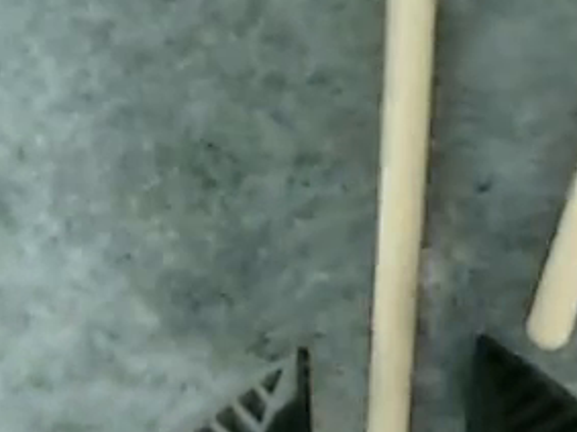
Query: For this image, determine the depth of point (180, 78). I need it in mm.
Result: around 120mm
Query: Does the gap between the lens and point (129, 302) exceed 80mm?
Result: yes
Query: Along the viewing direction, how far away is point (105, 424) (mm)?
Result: around 137mm
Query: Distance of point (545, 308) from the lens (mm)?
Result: around 118mm
